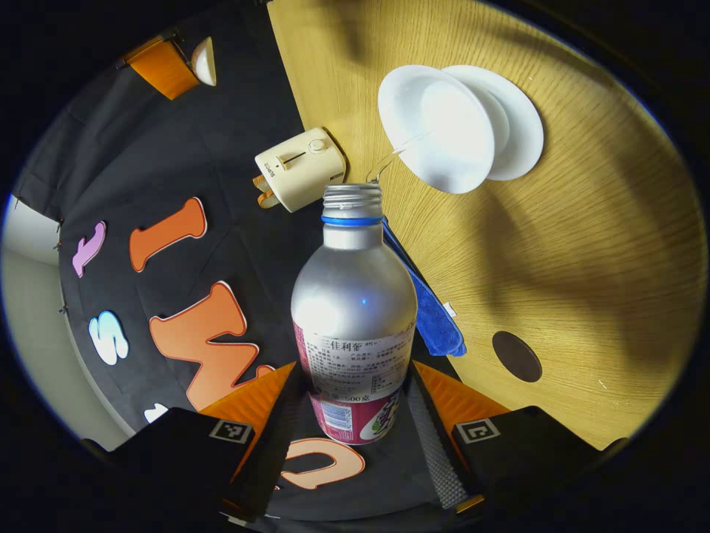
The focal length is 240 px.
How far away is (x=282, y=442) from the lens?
0.07 m

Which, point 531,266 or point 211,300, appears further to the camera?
point 211,300

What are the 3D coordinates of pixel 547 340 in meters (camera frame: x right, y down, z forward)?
(0.189, 0.080, 0.163)

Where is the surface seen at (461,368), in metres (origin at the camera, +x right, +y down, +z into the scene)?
(0.235, 0.251, 0.436)

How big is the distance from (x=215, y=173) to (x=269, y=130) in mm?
186

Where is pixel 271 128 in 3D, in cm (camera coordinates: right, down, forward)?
(-21.5, -40.8, 48.8)

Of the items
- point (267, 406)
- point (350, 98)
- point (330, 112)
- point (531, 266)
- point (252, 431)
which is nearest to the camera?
point (252, 431)

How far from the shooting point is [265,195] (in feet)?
1.42

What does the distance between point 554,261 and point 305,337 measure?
0.18 meters

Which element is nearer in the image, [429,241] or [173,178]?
[429,241]

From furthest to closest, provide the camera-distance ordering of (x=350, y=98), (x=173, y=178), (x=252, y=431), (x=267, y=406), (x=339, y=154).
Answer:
(x=173, y=178) → (x=339, y=154) → (x=350, y=98) → (x=267, y=406) → (x=252, y=431)

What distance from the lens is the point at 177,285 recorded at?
47.9cm

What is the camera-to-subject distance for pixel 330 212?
9.3 centimetres

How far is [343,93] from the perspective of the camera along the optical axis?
0.805 ft

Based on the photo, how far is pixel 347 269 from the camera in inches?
3.66

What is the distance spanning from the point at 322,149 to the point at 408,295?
360 millimetres

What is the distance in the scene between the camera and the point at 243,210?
521mm

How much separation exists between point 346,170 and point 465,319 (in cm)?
36.9

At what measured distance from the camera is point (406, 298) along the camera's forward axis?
0.10 meters

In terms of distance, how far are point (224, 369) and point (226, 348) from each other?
59 mm

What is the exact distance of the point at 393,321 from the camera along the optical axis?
92mm

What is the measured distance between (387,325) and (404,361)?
3.4cm

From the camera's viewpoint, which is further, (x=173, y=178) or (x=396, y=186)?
(x=173, y=178)
